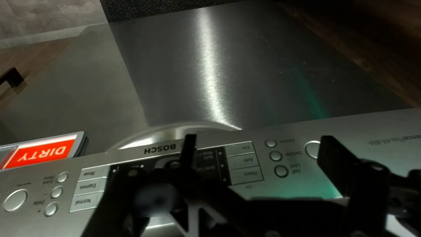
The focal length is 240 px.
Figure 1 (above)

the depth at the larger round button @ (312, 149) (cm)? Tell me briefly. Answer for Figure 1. About 23.8 centimetres from the camera.
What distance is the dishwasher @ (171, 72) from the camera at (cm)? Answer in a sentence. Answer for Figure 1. It's about 43.5 centimetres away.
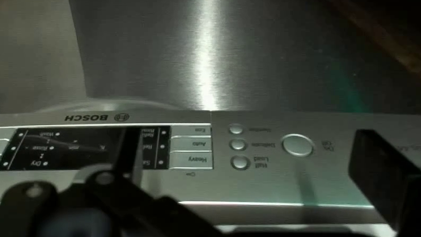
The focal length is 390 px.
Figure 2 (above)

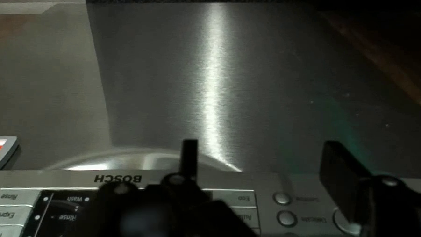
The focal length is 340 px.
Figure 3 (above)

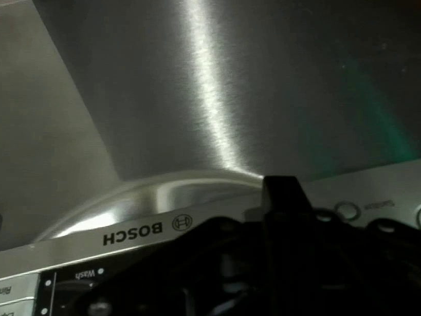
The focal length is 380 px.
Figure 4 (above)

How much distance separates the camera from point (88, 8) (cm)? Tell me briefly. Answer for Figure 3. Looks like 77.9 centimetres.
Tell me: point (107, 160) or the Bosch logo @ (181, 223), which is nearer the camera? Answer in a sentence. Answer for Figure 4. The Bosch logo @ (181, 223) is nearer the lens.
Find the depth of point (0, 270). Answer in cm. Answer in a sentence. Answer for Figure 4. It's 20.8 centimetres away.
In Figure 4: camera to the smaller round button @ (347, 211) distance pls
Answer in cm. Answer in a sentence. That's 19.8 centimetres.
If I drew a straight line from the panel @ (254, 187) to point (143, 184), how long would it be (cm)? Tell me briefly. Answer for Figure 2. Around 7.0 centimetres.
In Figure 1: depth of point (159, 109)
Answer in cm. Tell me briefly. Around 34.7 centimetres.
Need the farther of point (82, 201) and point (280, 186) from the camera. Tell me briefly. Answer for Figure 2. point (280, 186)
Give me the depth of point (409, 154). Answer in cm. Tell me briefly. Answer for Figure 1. Maybe 22.9 centimetres.
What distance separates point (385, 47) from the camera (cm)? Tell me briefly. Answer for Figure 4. 34.6 centimetres or so.
